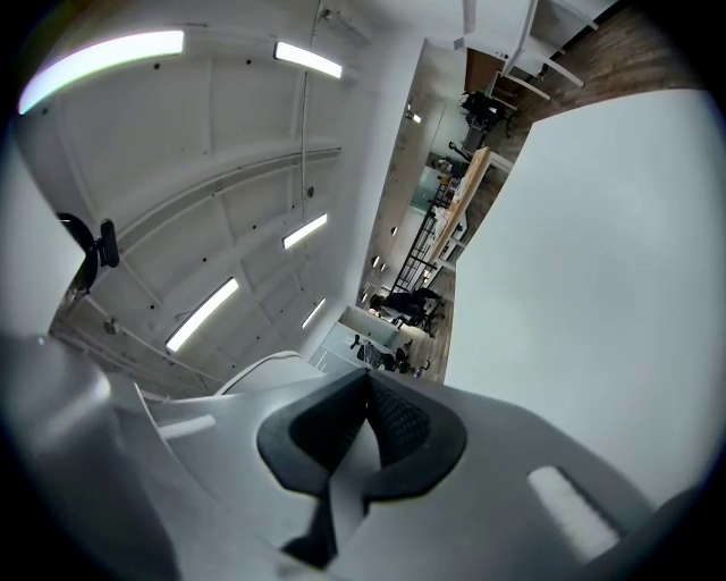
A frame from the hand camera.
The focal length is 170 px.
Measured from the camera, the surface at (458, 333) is 1.2 feet away.
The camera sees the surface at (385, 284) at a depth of 21.7 feet.
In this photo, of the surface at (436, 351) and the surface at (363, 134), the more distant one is the surface at (363, 134).
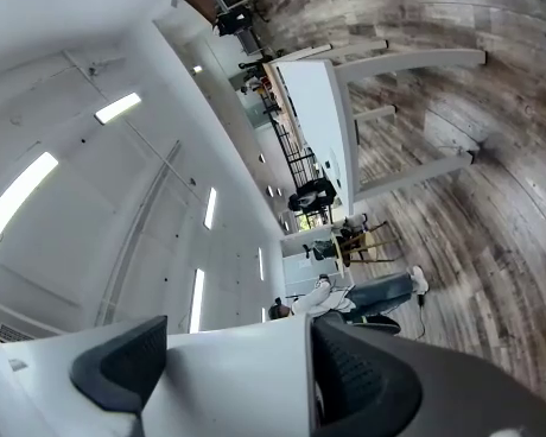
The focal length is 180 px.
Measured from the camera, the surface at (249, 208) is 20.3 feet away.
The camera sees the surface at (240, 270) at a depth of 19.9 feet.
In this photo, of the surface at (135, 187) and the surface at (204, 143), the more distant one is the surface at (204, 143).
